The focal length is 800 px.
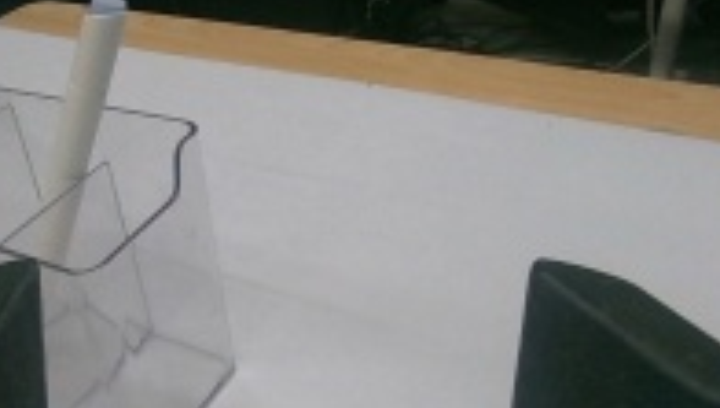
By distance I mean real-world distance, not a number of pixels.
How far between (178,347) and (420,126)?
0.743ft

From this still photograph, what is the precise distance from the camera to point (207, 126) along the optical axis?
45.4 centimetres

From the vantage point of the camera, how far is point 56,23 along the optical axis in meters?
0.659

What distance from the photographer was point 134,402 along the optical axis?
9.28 inches

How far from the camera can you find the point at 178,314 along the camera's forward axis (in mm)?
245

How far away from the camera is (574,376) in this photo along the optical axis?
3.63 inches

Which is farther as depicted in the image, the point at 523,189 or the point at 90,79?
the point at 523,189

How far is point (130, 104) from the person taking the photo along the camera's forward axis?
485 millimetres

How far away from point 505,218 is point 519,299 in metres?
0.054

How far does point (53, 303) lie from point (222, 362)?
82 mm

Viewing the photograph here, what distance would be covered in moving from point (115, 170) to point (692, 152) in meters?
0.274

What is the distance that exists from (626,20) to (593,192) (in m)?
1.676

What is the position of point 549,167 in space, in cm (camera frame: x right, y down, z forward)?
(8.5, -1.6, 40.1)

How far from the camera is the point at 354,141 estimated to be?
430 millimetres

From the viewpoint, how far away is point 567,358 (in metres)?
0.094

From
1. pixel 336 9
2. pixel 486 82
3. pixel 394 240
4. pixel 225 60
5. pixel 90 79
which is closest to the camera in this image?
pixel 90 79

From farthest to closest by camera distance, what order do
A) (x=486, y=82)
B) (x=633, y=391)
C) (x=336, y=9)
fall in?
(x=336, y=9) > (x=486, y=82) > (x=633, y=391)

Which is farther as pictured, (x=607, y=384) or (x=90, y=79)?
(x=90, y=79)

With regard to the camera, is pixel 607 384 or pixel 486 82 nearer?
pixel 607 384

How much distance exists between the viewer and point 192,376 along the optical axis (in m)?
0.265

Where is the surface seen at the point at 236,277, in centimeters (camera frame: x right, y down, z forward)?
(-5.3, 3.2, 33.9)

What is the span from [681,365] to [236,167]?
0.351 metres

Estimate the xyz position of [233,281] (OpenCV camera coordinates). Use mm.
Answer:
(-55, 33, 338)
